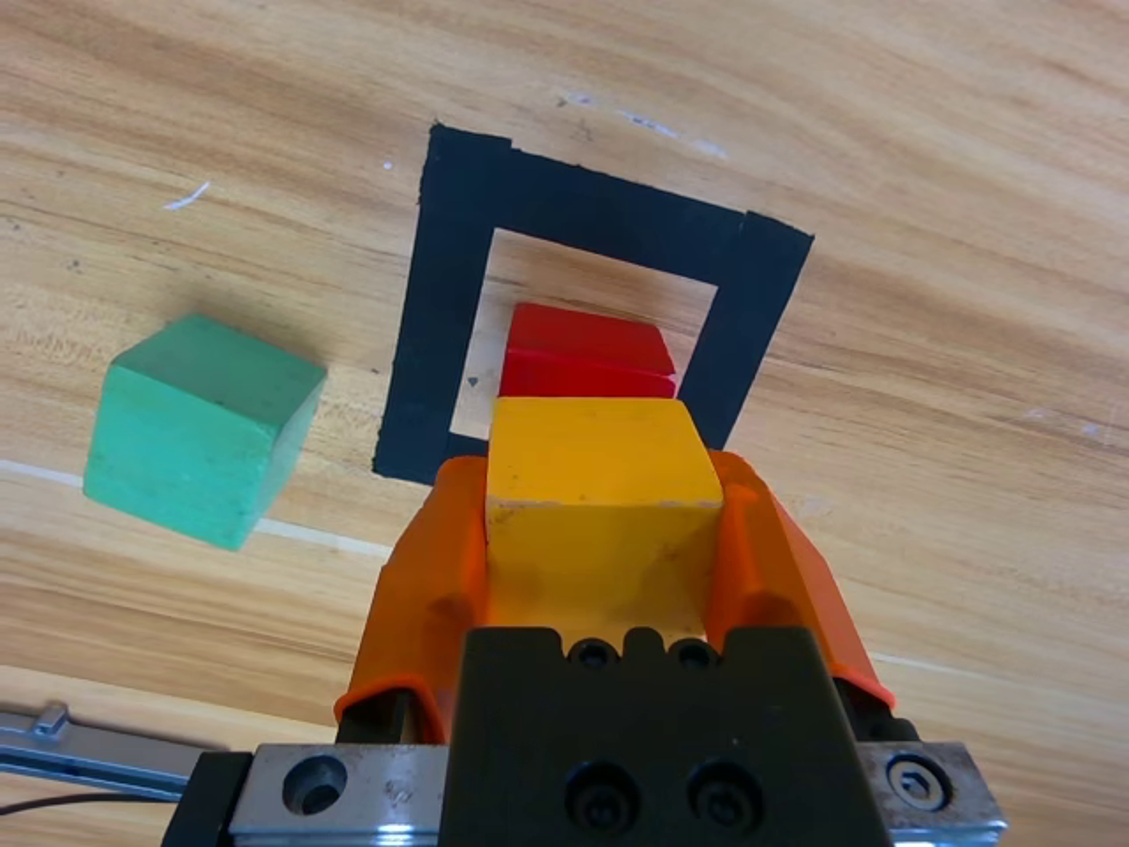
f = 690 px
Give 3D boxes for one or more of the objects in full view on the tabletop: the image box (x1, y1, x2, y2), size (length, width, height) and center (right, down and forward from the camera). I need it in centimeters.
green block: [85, 316, 326, 549], [4.3, 4.1, 4.1], [-9.2, 0.0, 18.5] cm

